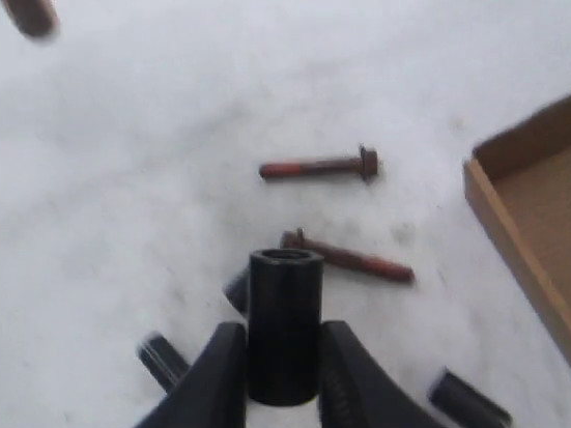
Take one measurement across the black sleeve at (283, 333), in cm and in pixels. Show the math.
True size ~ 3.6 cm
Opposite edges: (280, 406), (287, 250)
Apparent size = sqrt((287 - 280)**2 + (406 - 250)**2) = 156 px
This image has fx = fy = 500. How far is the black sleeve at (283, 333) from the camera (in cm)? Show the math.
Depth = focal length * true size / apparent size = 500 * 3.6 / 156 = 11.5 cm
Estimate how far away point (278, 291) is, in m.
0.113
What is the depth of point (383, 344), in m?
0.261
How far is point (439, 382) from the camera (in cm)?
24.6
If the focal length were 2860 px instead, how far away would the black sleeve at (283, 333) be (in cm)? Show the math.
Depth = focal length * true size / apparent size = 2860 * 3.6 / 156 = 66.0 cm
